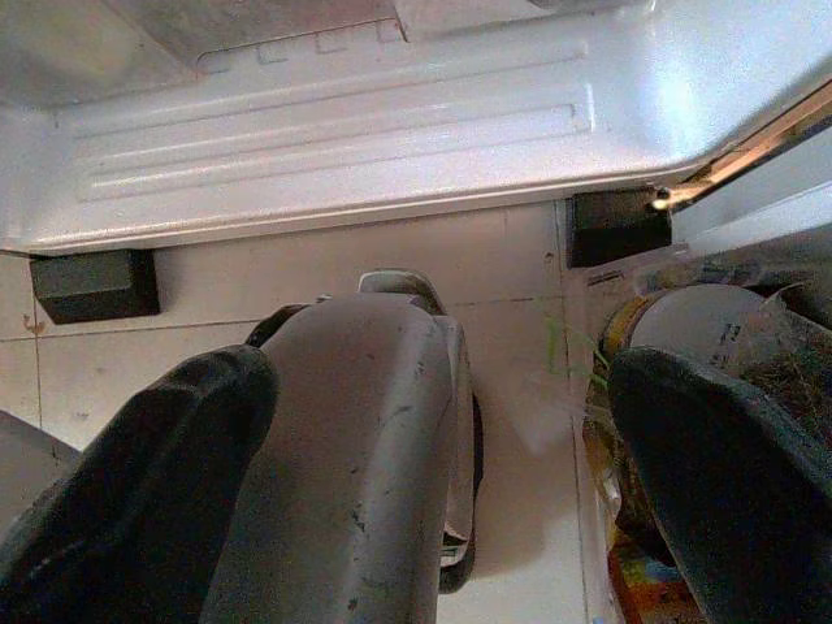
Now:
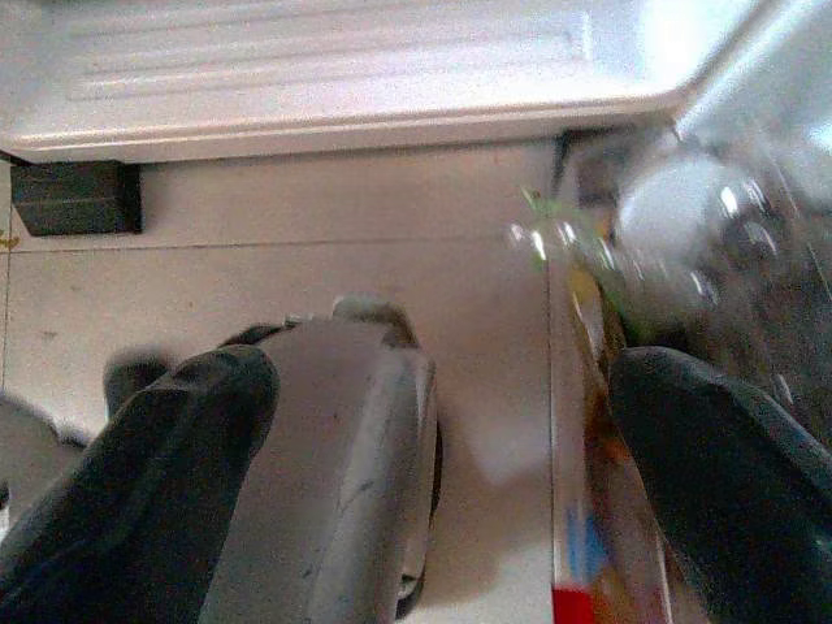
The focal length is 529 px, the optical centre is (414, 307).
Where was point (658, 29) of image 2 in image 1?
[667, 97]
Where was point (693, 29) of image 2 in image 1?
[704, 96]
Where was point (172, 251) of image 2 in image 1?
[191, 330]
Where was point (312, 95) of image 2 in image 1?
[315, 184]
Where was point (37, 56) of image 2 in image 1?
[47, 162]
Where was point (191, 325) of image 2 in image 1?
hidden
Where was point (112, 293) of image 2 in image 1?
[137, 373]
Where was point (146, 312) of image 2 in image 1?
hidden
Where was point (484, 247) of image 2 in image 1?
[501, 311]
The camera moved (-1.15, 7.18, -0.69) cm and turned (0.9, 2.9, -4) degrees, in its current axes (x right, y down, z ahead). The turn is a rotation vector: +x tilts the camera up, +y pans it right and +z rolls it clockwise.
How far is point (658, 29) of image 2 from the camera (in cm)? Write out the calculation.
In image 1: (667, 97)
Lens distortion: small
Corrected for the turn = (667, 97) rotated by (-0.9, -2.9, 4) degrees = (647, 128)
Disparity in y = 128 − 29 = 99 px
Pixels from centre = 128 − 307 = -179 px
Depth = (focal length × move down − pixels from centre × move ahead) / disparity = (529 × 7.18 − (-179) × (-0.69)) / 99 = (3798.22 − 123.51) / 99 = 3674.71 / 99 = 37.1 cm
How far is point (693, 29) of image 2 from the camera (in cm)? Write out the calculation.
In image 1: (704, 96)
Lens distortion: small
Corrected for the turn = (704, 96) rotated by (-0.9, -2.9, 4) degrees = (682, 130)
Disparity in y = 130 − 29 = 101 px
Pixels from centre = 130 − 307 = -177 px
Depth = (focal length × move down − pixels from centre × move ahead) / disparity = (529 × 7.18 − (-177) × (-0.69)) / 101 = (3798.22 − 122.13) / 101 = 3676.09 / 101 = 36.4 cm
